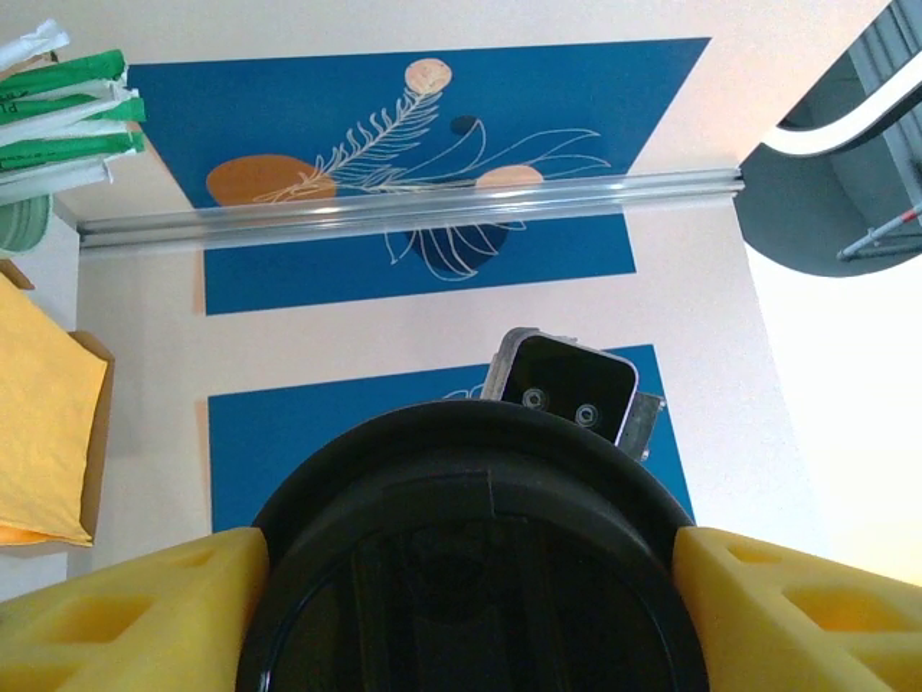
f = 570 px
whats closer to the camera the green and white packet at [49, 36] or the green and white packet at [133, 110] green and white packet at [49, 36]
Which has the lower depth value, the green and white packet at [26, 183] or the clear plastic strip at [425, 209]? green and white packet
